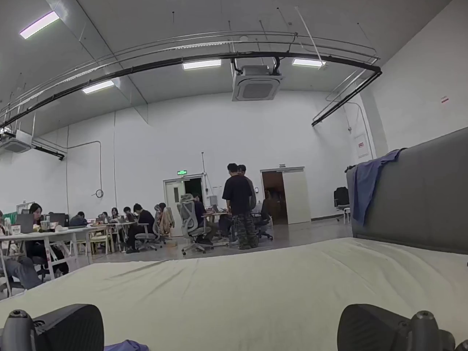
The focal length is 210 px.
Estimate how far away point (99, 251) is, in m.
4.946
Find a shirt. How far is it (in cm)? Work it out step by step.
Location: (236, 190)
Opposite edges: (234, 214), (241, 175)
Apparent span = √((241 - 234)² + (214 - 175)²) = 40 px
True span ≈ 72.4 cm
Distance from the camera = focal length · true span / apparent span = 210 · 72.4 / 40 = 380.1 cm
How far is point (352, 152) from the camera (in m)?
7.334
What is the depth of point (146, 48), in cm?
423.8
